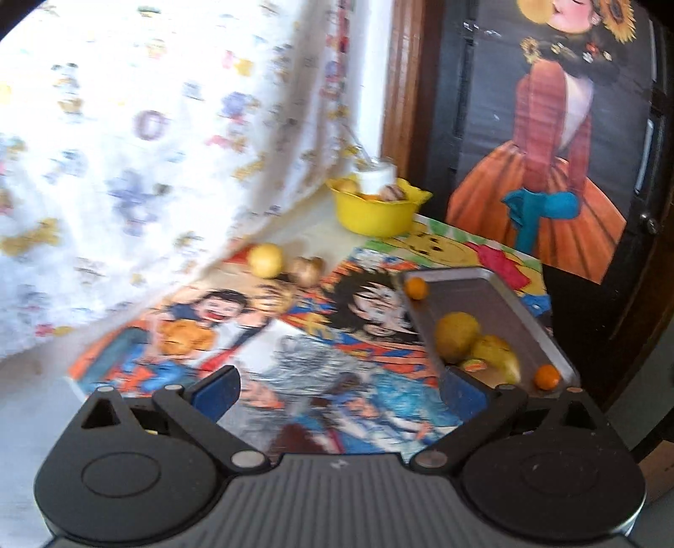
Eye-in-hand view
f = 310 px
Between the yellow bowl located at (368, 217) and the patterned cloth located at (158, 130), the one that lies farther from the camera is the yellow bowl.
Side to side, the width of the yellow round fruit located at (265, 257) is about 56 mm.
